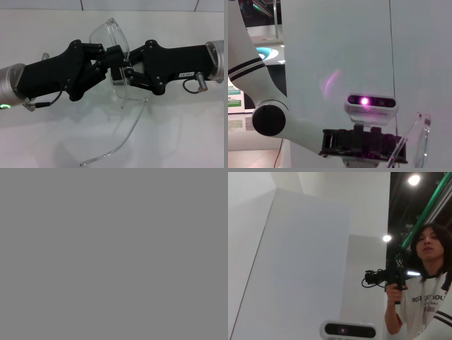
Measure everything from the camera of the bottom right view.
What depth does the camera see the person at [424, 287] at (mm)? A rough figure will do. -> 1067
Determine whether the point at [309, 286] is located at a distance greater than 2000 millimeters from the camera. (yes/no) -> no
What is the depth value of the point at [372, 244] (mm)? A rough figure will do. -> 2037
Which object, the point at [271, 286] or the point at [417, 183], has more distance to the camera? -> point at [417, 183]
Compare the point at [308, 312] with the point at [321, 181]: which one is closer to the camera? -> point at [308, 312]
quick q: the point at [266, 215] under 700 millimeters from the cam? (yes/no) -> no
